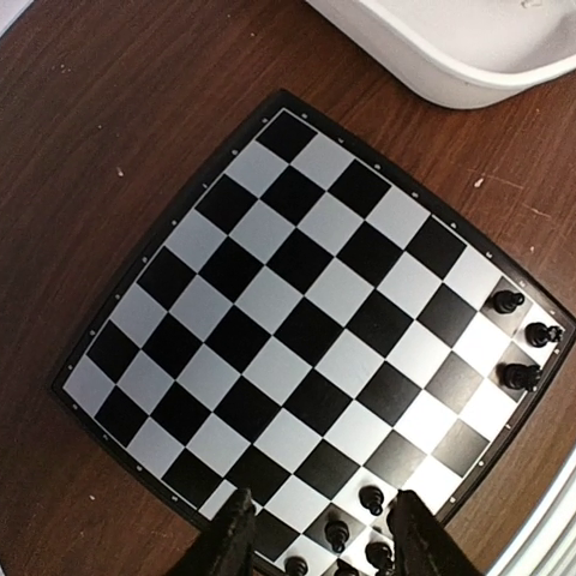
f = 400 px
Operator: By how much should the gripper move forward to bring its tips level with the board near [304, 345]?
[a] 152 millimeters [b] 268 millimeters
Robot: a
Operator: Operator check: the black pawn near [507, 300] left or right of TCP?
[a] left [b] right
Robot: b
Operator: How far is the board laterally from where the fingertips are?
Robot: 13 millimeters left
Operator: Along the approach axis, how far is the black pawn near [507, 300] ahead of the jaws?
[a] 712 millimeters [b] 1473 millimeters [c] 166 millimeters [d] 344 millimeters
Robot: c
